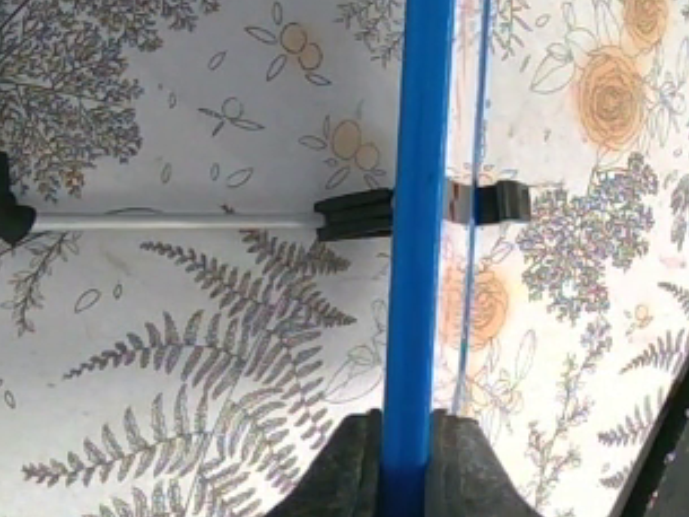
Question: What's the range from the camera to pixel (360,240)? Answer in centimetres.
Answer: 33.1 cm

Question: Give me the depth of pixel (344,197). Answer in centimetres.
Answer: 31.9 cm

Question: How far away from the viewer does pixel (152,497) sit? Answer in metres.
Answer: 0.296 m

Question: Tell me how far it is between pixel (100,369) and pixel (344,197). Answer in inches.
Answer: 3.7 in

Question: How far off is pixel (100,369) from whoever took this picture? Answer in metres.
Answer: 0.287 m

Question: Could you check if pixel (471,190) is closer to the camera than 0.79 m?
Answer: yes

